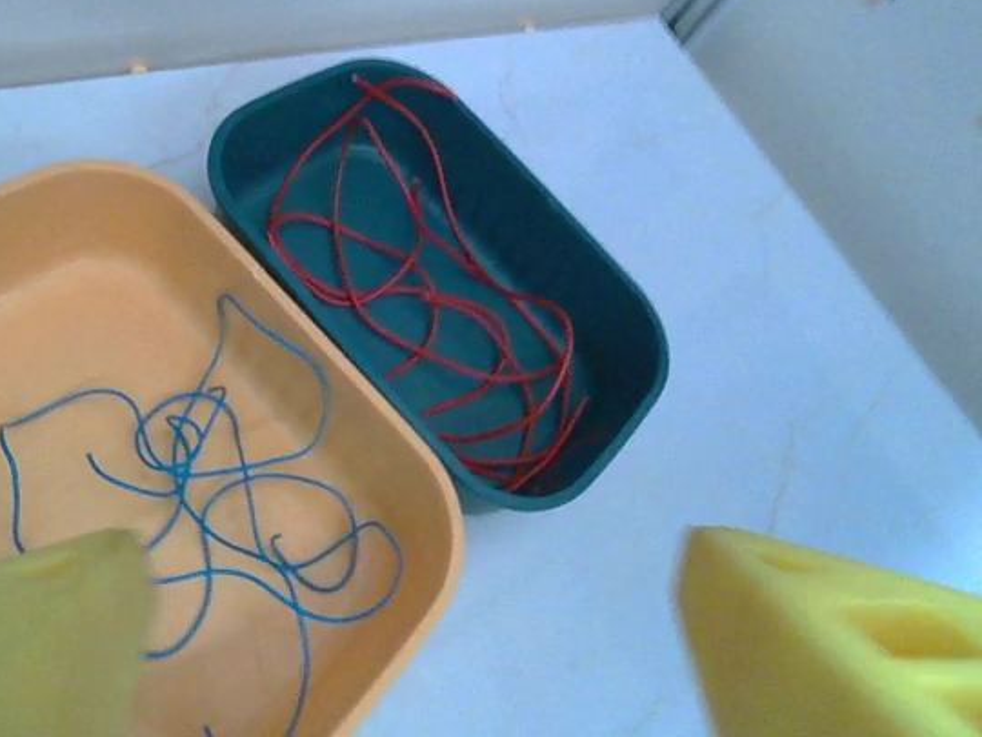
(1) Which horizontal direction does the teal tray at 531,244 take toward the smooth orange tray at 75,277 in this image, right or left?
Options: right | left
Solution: left
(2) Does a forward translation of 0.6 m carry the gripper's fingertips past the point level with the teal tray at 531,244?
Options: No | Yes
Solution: Yes
